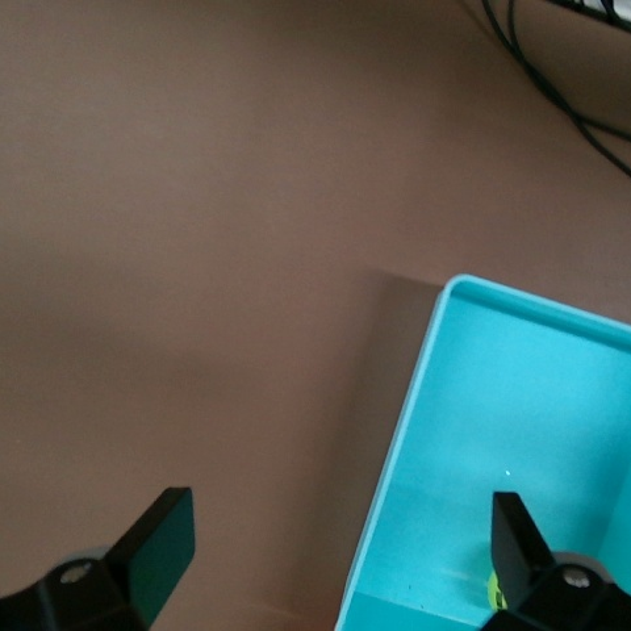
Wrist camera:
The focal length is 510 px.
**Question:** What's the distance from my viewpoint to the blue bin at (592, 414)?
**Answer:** around 461 millimeters

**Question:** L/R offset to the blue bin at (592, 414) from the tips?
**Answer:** right: 206 millimeters

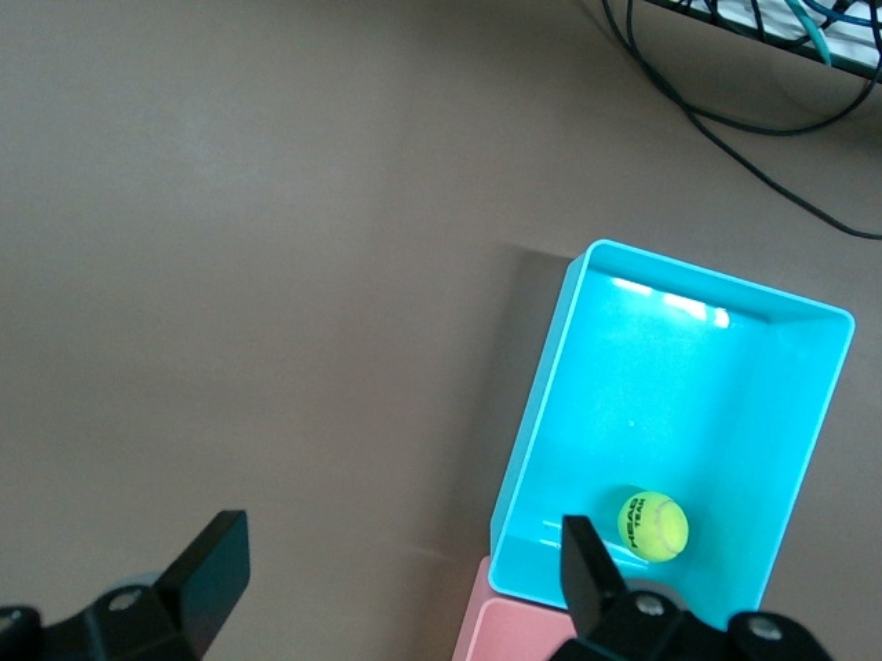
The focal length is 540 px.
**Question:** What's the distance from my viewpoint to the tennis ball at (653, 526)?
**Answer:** around 496 millimeters

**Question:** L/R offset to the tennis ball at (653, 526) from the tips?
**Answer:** right: 210 millimeters

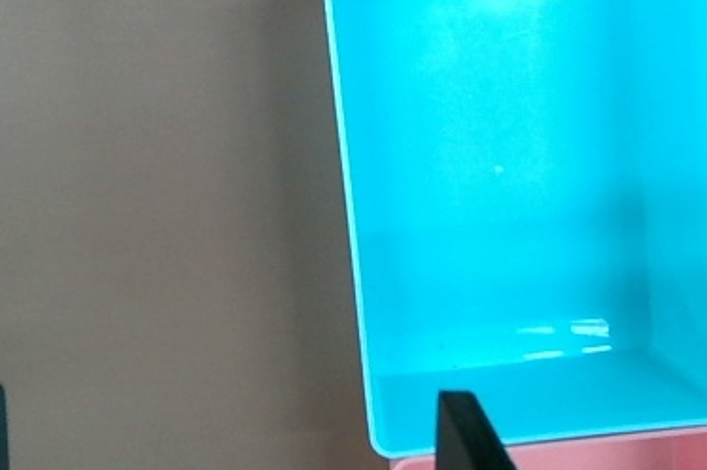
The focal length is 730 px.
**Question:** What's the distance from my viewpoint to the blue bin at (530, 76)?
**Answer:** around 534 millimeters

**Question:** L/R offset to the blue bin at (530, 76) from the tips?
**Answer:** right: 199 millimeters

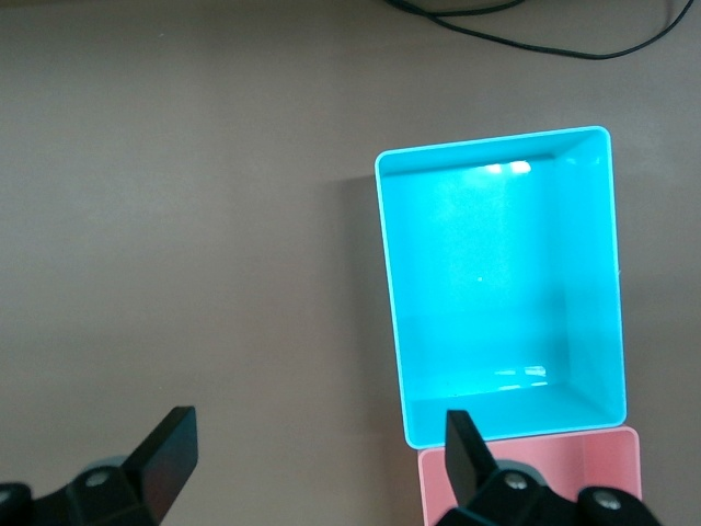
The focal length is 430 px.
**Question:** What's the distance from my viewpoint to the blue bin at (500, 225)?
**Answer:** around 528 millimeters

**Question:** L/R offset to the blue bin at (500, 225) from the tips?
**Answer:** right: 197 millimeters

